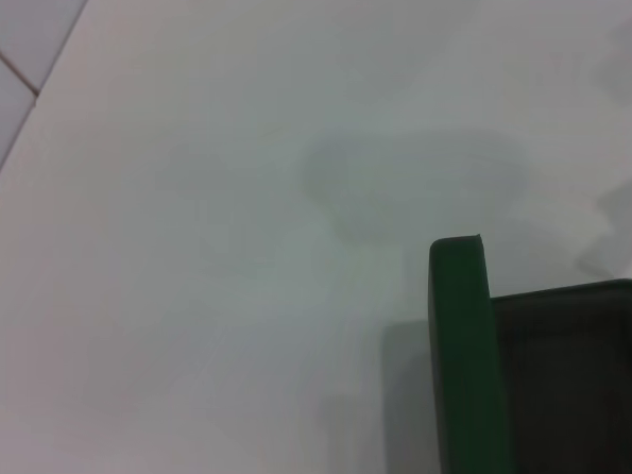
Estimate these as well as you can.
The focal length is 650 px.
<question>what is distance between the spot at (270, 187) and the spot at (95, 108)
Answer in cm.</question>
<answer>12.6 cm</answer>
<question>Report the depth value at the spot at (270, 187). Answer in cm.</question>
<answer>32.2 cm</answer>
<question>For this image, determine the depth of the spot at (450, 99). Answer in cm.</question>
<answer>32.0 cm</answer>
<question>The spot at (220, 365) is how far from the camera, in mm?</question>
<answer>286 mm</answer>
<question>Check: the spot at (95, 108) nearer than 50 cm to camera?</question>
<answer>yes</answer>
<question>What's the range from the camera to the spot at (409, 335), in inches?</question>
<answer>10.7 in</answer>
